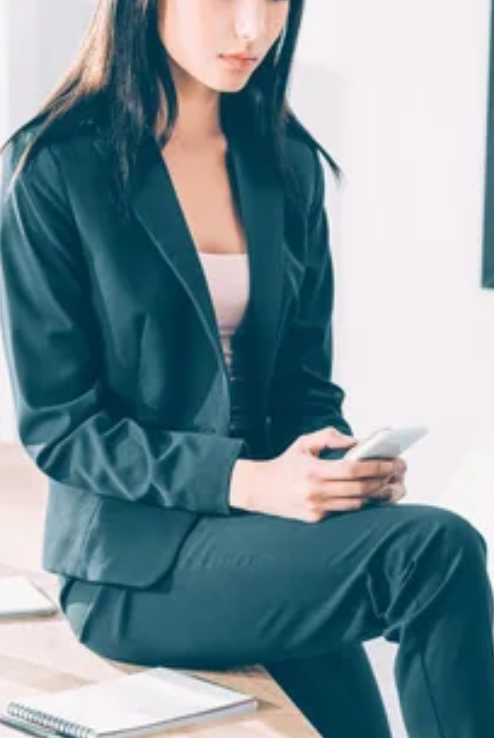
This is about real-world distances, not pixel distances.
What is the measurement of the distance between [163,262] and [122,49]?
251 mm

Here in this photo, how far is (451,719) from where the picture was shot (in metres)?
1.65

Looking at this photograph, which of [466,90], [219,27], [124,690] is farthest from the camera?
[466,90]

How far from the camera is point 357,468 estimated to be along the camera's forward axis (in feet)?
5.77

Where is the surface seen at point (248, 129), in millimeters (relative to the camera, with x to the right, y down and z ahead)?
(2, -297, 2181)

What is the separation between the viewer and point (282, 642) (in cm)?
179

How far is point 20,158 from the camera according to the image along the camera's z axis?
6.45 ft

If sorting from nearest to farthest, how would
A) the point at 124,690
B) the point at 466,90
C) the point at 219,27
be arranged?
the point at 124,690 < the point at 219,27 < the point at 466,90

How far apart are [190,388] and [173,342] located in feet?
0.18

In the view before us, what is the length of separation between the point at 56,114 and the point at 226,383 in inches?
14.2

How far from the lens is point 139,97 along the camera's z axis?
2004 millimetres

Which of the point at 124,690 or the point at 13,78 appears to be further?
the point at 13,78

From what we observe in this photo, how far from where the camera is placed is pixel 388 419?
12.8 feet

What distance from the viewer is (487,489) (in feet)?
8.79

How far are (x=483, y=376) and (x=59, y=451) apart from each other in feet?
6.84

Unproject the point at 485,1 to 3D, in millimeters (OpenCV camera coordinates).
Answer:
(516, -794, 3795)

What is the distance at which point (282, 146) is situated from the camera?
217 centimetres

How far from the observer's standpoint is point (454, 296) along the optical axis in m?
3.85

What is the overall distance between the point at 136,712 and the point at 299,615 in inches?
9.9

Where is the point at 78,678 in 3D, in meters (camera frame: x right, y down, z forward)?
(-0.17, 0.31, 1.74)

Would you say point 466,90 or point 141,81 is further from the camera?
point 466,90

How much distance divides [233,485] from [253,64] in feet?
1.62

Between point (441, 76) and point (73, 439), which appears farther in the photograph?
point (441, 76)
